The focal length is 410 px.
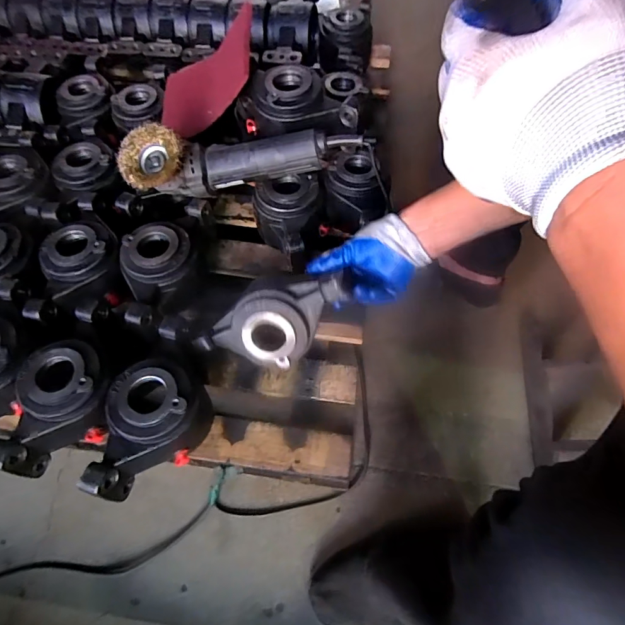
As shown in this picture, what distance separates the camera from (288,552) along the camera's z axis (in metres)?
0.573

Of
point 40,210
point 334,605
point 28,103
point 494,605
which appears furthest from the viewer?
point 28,103

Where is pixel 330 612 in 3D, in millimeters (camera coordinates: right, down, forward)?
(23, 383, 504)

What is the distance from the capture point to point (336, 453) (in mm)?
536

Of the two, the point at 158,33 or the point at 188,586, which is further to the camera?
the point at 158,33

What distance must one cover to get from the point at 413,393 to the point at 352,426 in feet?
0.387

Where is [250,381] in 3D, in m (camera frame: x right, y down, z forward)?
(-0.091, 0.102, 0.595)

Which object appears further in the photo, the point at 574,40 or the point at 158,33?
the point at 158,33

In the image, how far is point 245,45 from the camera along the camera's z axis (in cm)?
62.5

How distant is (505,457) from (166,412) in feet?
1.670

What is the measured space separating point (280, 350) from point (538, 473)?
0.337m

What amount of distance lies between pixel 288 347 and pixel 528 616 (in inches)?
15.78

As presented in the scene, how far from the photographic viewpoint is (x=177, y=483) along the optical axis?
24.64 inches

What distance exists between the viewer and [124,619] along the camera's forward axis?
1.736 ft

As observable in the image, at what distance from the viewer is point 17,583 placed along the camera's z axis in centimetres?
55.6

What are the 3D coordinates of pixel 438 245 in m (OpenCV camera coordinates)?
(0.149, -0.079, 0.492)

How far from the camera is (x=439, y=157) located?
1.082 metres

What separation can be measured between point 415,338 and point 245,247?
35.1cm

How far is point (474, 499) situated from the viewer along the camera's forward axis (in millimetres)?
599

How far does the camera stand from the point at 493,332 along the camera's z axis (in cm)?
76.7

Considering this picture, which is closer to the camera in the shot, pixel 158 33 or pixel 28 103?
pixel 28 103

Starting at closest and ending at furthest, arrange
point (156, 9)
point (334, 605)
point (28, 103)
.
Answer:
point (334, 605), point (28, 103), point (156, 9)

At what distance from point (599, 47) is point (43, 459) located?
0.656 meters
